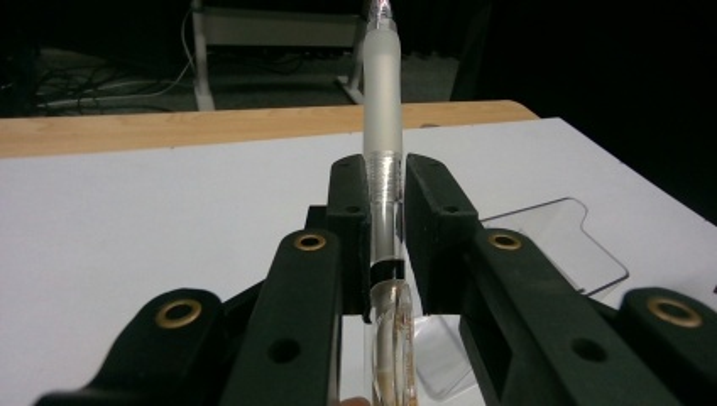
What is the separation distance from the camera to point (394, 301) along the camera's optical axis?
96 millimetres

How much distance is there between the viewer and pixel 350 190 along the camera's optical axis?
0.10 meters

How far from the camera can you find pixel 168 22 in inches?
60.33

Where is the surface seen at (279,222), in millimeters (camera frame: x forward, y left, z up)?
(329, 70, -17)

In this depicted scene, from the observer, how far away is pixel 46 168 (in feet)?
1.05

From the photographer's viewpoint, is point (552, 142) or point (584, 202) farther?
point (552, 142)

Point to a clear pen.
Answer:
(381, 168)

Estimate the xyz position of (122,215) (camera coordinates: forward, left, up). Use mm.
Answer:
(299, 193, -10)

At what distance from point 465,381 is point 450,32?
220.9cm

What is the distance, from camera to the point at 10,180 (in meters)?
0.30

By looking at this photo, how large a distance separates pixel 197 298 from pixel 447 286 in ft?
0.18

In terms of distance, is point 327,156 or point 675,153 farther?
point 675,153

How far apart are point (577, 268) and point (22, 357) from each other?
0.44 metres

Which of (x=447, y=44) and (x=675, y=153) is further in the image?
(x=447, y=44)

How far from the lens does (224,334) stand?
6.4 centimetres

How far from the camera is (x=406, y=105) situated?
58.7cm

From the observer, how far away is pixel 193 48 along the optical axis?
62.61 inches

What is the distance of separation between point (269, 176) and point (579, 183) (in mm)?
397
